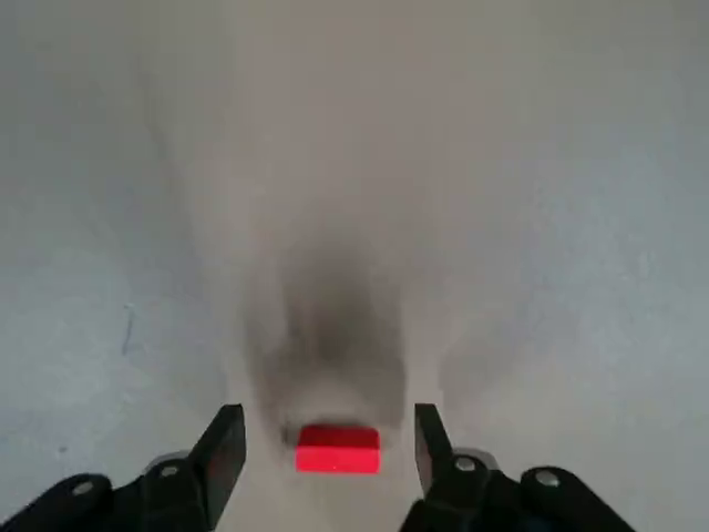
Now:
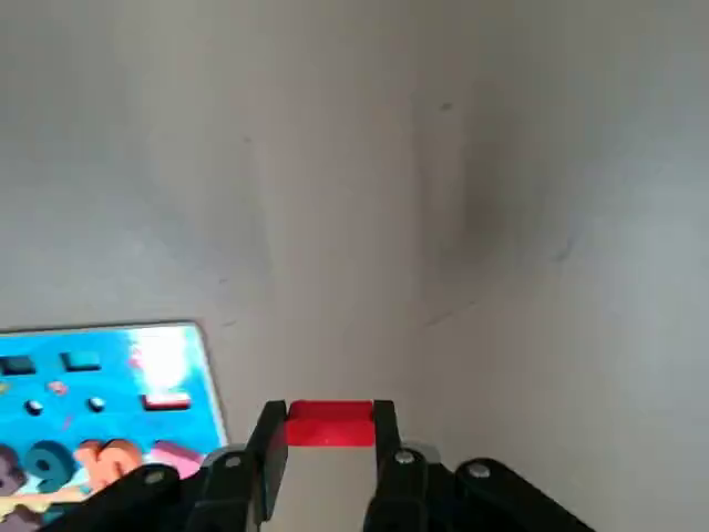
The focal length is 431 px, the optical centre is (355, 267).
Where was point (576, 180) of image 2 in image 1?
[99, 243]
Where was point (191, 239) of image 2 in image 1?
out of view
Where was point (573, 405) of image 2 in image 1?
out of view
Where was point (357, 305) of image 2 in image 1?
out of view
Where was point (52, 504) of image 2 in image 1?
out of view
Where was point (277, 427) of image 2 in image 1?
on the gripper
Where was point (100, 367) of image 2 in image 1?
out of view
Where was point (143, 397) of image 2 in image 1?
out of view
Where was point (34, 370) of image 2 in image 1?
out of view
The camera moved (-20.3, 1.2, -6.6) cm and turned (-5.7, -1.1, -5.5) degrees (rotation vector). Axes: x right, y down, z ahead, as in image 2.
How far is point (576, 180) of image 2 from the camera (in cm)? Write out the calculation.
In image 1: (99, 243)
Lens distortion: small
Corrected for the turn = (99, 243) rotated by (5.7, 1.1, 5.5) degrees = (112, 176)
Disparity in x = 112 - 576 = -464 px
Pixels from centre = 112 - 355 = -243 px
Depth = (focal length * move right - pixels from centre * move ahead) / disparity = (431 * (-20.3) - (-243) * (-6.6)) / (-464) = (-8749.3 - 1603.8) / (-464) = -10353.1 / (-464) = 22.3 cm
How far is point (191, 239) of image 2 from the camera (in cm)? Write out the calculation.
In image 1: out of view, so can't triangulate
Depth by eye ~ 24.7 cm
